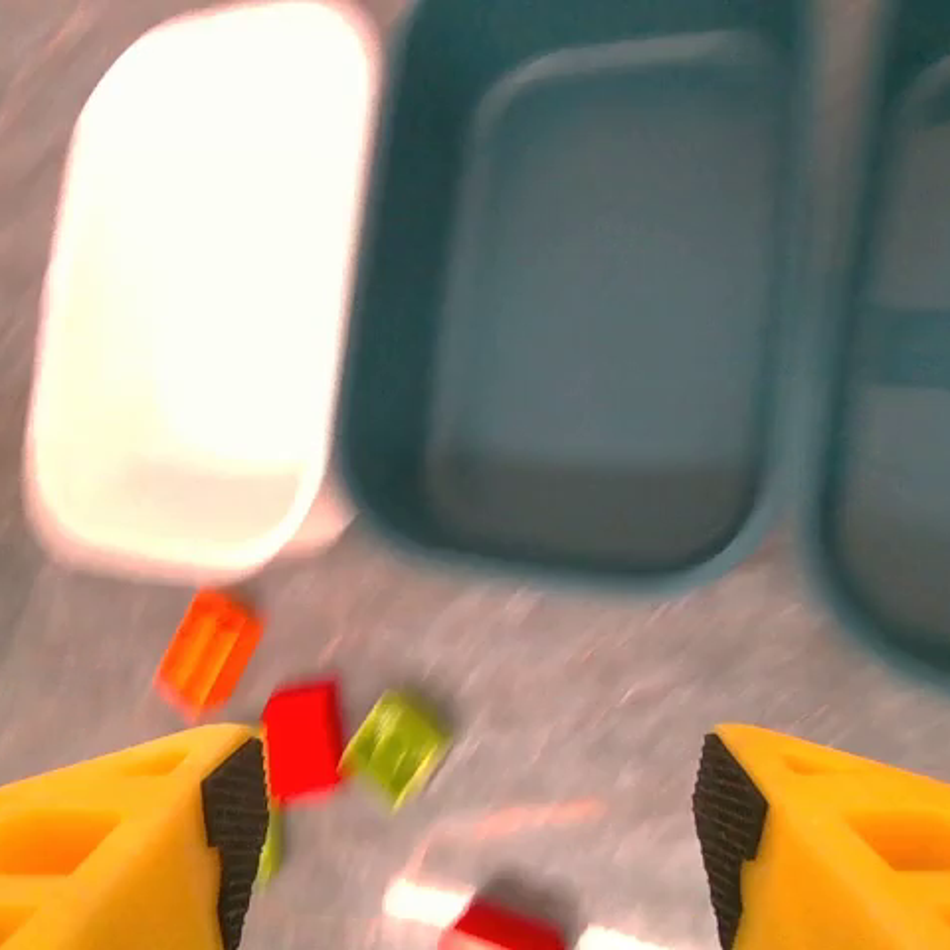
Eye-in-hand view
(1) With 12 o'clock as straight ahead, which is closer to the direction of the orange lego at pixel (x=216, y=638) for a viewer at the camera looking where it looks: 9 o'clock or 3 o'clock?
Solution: 9 o'clock.
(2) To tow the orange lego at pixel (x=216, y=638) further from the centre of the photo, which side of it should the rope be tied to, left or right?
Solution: Left.
